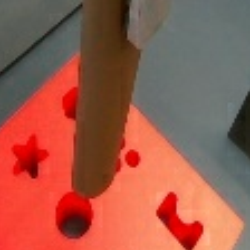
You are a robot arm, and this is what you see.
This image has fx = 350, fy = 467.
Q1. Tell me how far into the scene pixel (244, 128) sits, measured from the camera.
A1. Approximately 42.6 centimetres.

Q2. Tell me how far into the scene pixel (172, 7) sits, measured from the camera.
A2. Approximately 53.6 centimetres.

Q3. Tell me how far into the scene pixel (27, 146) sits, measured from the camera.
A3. Approximately 37.1 centimetres.

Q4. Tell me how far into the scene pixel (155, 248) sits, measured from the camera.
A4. Approximately 33.8 centimetres.

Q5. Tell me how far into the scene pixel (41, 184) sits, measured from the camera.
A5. Approximately 35.0 centimetres.

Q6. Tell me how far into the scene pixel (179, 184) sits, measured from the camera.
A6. Approximately 36.6 centimetres.

